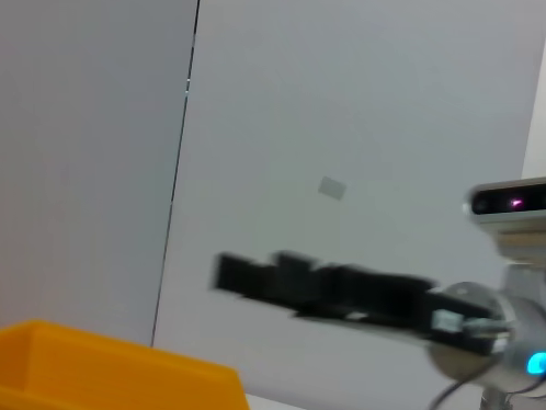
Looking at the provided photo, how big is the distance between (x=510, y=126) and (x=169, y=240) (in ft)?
1.385

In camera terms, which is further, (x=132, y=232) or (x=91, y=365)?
(x=132, y=232)

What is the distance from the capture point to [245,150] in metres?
0.810

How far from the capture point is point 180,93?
0.810 m

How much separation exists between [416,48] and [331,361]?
1.229 feet

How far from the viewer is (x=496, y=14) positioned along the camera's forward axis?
0.734 metres

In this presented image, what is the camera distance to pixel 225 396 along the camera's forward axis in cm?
50.1

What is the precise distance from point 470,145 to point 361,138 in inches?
4.74

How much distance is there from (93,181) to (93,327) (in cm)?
16.0

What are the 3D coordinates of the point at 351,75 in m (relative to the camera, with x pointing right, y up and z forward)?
(0.090, 0.150, 0.774)

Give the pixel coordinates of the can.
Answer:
(83, 401)

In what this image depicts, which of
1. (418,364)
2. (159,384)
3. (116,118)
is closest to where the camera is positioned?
(159,384)

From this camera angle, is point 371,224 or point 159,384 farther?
point 371,224

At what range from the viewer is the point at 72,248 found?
2.101ft

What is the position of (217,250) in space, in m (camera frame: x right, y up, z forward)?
(-0.069, -0.057, 0.825)

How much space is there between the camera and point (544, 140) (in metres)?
2.350

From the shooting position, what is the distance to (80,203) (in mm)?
641

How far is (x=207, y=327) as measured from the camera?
0.833 m
